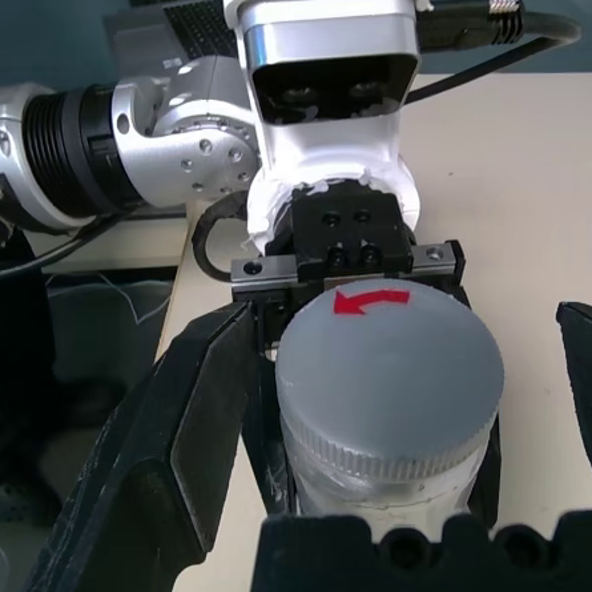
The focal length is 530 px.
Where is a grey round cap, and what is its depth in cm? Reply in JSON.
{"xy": [389, 370], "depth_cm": 10.4}
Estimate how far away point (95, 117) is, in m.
0.205
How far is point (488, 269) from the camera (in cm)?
39.8
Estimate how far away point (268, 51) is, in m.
0.141
